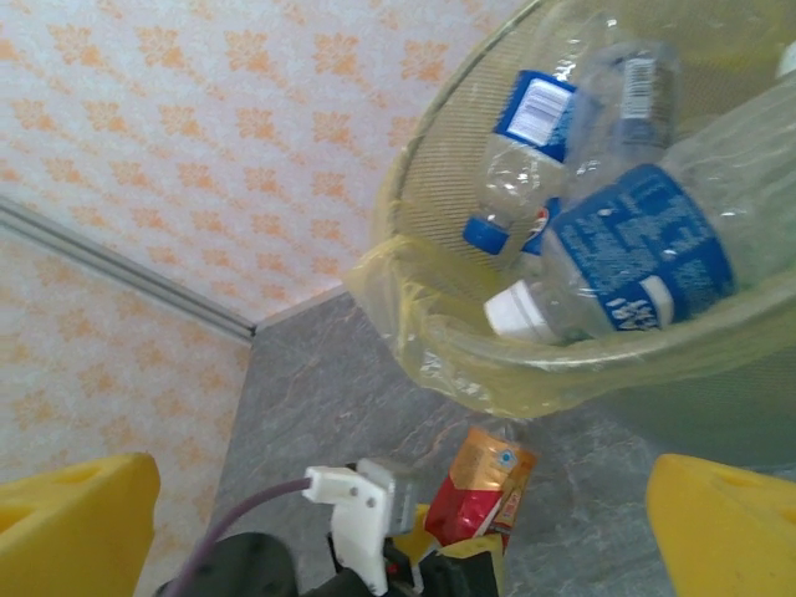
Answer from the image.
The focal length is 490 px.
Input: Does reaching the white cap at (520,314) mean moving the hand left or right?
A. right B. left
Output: A. right
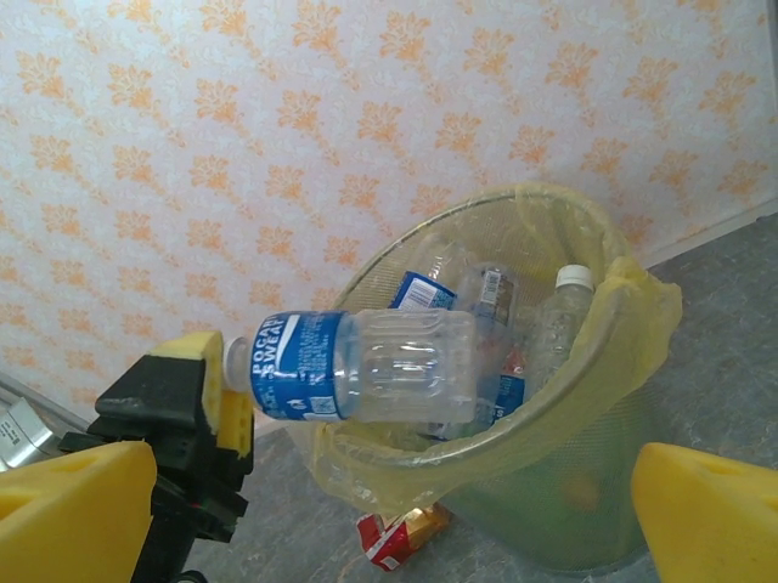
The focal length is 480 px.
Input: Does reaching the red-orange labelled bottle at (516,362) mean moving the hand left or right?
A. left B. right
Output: B. right
